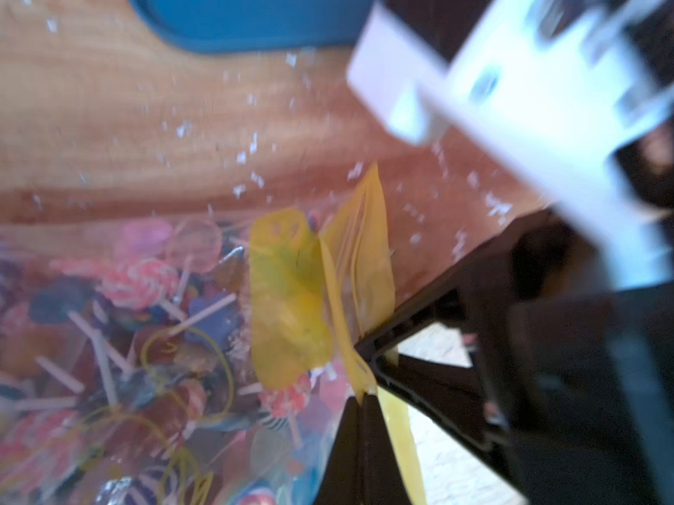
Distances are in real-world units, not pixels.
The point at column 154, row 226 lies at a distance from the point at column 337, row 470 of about 5.4 inches.
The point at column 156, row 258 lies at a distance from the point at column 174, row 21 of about 4.7 inches.
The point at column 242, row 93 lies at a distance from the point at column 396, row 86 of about 4.6 inches.
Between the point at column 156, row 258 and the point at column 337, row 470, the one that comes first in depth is the point at column 337, row 470.
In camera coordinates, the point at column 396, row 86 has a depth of 2.9 inches.
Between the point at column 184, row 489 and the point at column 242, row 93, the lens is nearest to the point at column 184, row 489.
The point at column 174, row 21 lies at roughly 6.2 inches from the camera.
